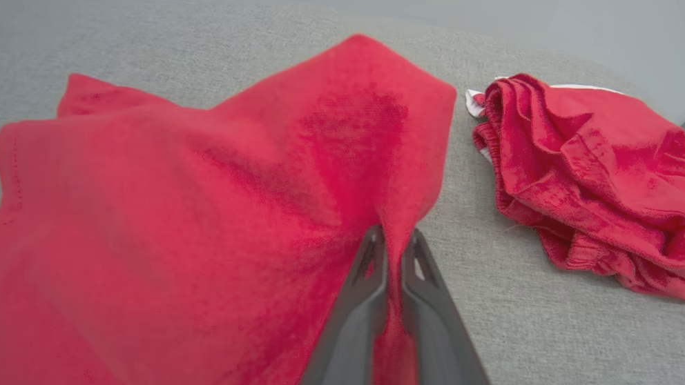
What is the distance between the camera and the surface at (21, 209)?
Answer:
16.2cm.
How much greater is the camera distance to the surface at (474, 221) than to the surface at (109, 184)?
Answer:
4.0cm.
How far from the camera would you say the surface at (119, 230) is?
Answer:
14.9cm.
